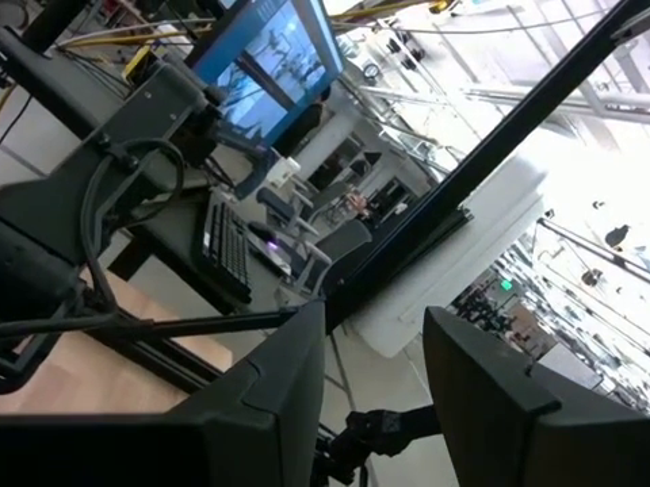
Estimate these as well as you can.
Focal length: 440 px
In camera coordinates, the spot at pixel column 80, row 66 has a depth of 108.4 centimeters.
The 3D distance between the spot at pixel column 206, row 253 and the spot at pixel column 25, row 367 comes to 70.2 centimeters.
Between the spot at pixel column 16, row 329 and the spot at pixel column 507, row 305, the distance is 508.2 centimeters.
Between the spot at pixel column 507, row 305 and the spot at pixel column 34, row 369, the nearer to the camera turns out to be the spot at pixel column 34, row 369.
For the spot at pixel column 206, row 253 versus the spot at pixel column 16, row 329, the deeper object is the spot at pixel column 206, row 253.
